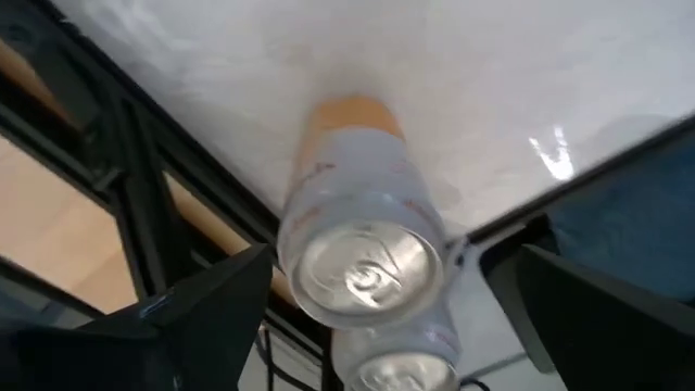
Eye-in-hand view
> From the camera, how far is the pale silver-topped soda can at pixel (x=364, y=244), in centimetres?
12 cm.
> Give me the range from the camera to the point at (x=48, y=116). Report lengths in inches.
8 in.
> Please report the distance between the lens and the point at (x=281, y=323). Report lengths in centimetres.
30 cm.
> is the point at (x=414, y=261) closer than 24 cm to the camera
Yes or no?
Yes.
